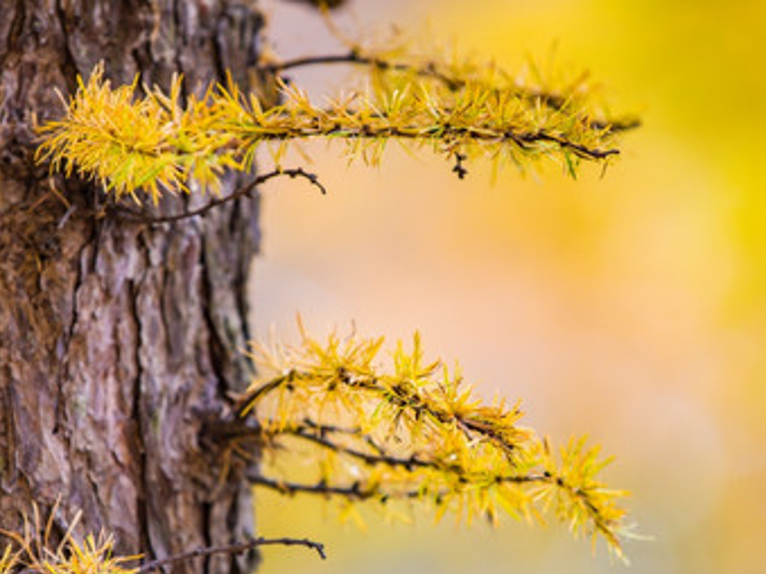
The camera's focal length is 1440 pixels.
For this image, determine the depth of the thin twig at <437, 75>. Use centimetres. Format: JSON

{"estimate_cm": 91.0}

